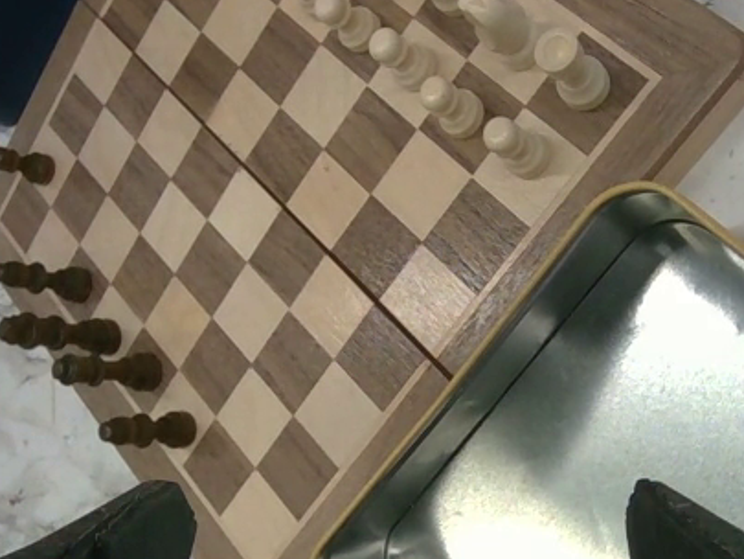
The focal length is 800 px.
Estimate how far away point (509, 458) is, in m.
0.300
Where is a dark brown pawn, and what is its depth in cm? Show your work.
Position in the image: (138, 429)
Opposite edges: (100, 430), (195, 430)
Apparent size = 195 - 100 = 95 px
Actual size ≈ 4.1 cm
Depth = focal length * actual size / apparent size = 800 * 4.1 / 95 = 34.5 cm
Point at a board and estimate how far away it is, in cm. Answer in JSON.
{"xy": [311, 239], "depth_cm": 31.8}
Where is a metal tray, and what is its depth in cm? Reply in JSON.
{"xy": [673, 374], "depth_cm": 27.1}
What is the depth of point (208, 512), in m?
0.346
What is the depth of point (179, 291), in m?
0.354
